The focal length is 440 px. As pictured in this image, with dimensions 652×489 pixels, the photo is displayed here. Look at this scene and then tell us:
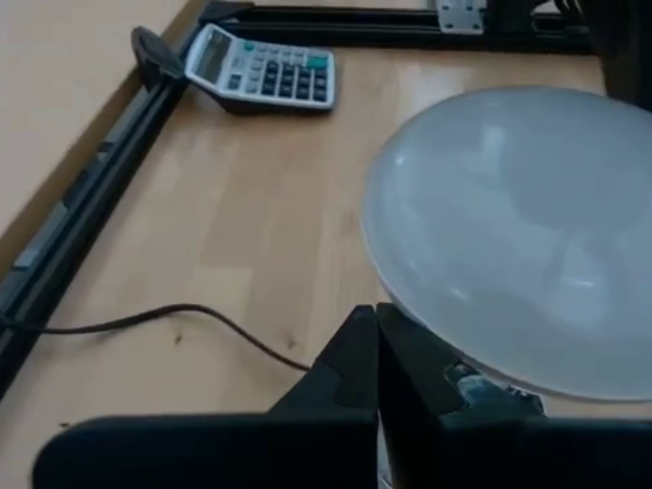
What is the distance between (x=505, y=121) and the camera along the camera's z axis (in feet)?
0.38

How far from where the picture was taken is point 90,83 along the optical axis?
0.48m

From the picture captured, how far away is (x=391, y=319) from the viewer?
9.5 centimetres

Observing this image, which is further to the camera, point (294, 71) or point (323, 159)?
point (294, 71)

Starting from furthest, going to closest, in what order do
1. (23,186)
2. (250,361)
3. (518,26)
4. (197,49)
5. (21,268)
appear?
(518,26), (197,49), (23,186), (21,268), (250,361)

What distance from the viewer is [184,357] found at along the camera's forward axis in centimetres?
26.4

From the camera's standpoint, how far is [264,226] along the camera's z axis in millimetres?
336

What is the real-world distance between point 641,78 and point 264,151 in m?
0.31

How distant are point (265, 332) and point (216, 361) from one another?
0.111 ft

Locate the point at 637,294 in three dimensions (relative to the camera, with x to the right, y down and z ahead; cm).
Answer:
(6.6, 1.0, 9.0)

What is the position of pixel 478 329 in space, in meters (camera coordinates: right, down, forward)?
(0.031, 0.017, 0.089)

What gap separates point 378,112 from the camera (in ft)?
1.44

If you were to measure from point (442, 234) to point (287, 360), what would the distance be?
184 millimetres

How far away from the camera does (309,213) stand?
345 mm

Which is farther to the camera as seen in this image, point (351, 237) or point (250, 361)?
point (351, 237)

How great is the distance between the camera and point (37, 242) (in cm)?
34.4

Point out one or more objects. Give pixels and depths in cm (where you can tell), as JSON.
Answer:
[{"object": "thin black cord", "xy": [148, 315]}, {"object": "calculator", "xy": [258, 71], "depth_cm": 44.6}]

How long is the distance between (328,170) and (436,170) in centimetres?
27.5
